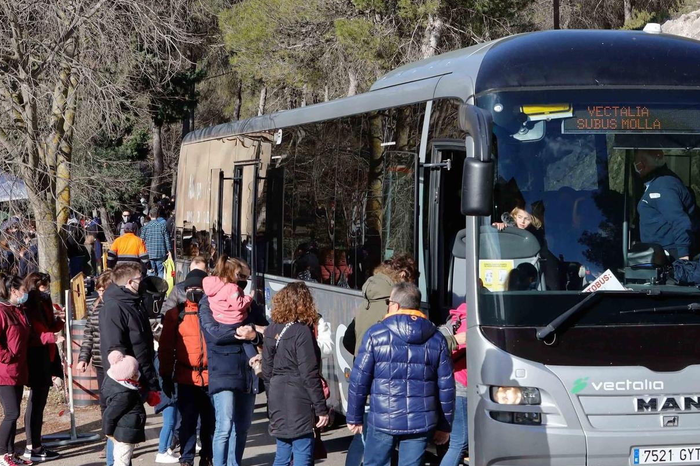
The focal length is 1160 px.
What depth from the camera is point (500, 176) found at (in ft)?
26.2

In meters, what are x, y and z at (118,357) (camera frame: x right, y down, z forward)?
(-1.70, 0.91, 8.47)

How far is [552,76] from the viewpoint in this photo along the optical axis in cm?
822

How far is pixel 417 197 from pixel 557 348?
202 cm

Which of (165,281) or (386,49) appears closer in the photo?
(165,281)

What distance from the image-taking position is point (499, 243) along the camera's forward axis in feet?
26.0

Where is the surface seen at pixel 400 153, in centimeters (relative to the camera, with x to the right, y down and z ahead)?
(42, -67, 981)

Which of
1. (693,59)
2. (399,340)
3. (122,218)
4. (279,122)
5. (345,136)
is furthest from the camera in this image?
(122,218)

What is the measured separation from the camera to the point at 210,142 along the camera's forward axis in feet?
56.8

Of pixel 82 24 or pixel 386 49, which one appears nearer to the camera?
pixel 82 24

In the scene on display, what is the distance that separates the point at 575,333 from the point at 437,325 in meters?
1.34

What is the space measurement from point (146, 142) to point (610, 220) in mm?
31154

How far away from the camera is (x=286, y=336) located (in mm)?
7826

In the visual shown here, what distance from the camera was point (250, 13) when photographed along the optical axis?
2963 centimetres

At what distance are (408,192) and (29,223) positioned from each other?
20.8 ft

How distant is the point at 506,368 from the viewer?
7.76 metres

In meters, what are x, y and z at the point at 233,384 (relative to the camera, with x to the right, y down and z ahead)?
(-0.88, 1.15, 8.78)

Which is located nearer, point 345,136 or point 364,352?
point 364,352

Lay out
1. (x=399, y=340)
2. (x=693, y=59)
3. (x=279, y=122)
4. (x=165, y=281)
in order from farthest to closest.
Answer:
(x=165, y=281), (x=279, y=122), (x=693, y=59), (x=399, y=340)

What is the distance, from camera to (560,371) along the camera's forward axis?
7.77 m

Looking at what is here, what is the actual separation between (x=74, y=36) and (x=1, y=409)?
446cm

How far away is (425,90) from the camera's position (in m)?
9.44

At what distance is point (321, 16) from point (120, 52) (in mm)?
16719
